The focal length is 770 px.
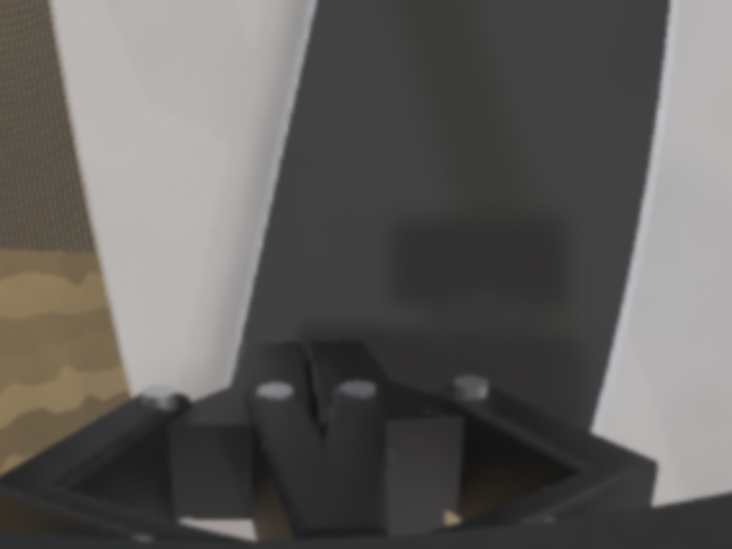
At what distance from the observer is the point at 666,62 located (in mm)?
137

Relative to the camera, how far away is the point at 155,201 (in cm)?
16.0

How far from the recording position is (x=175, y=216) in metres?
0.159

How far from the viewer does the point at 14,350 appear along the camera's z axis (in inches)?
25.63

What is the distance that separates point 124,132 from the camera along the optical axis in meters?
0.160
